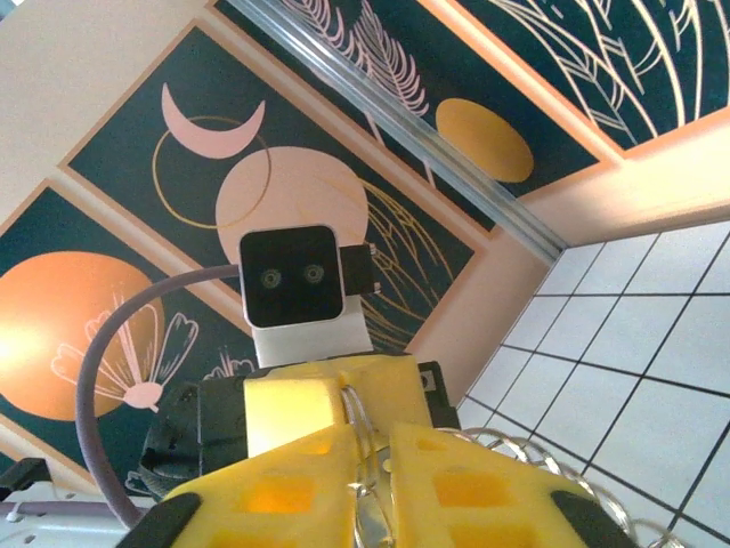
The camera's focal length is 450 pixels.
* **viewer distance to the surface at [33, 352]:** 67.8 cm
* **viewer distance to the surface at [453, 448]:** 7.6 cm
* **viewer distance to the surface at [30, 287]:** 68.0 cm
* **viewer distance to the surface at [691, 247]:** 49.9 cm
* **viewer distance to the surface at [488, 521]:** 5.7 cm
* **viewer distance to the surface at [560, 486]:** 6.4 cm
